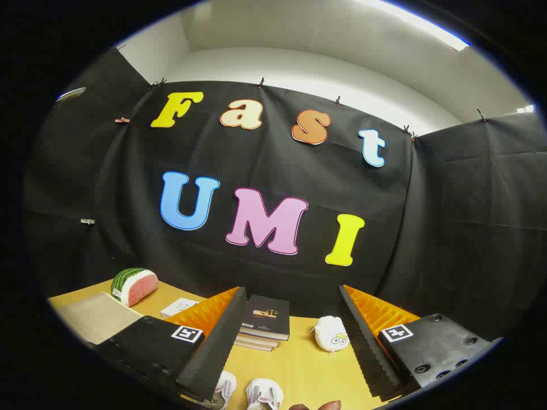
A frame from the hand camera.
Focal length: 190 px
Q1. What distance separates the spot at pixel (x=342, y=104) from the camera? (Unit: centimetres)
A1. around 99.1 centimeters

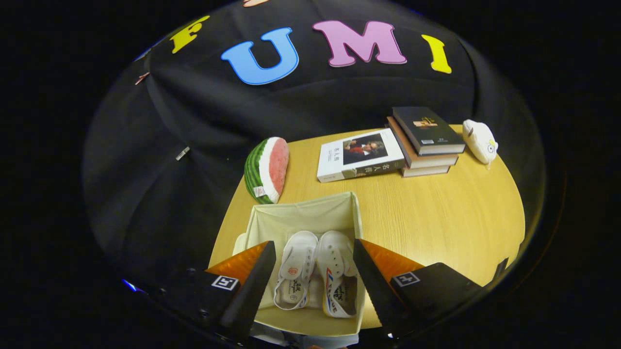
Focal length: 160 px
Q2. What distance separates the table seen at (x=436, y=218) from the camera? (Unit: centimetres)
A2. around 31.1 centimeters

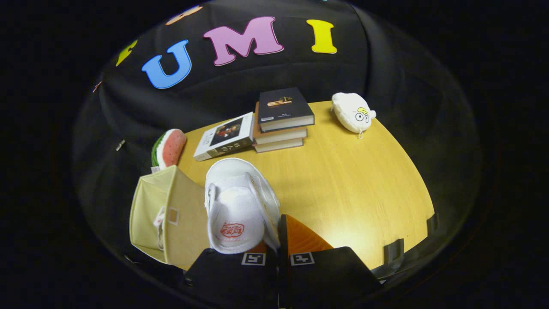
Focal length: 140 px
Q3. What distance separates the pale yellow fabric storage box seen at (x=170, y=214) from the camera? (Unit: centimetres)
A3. around 19.3 centimeters

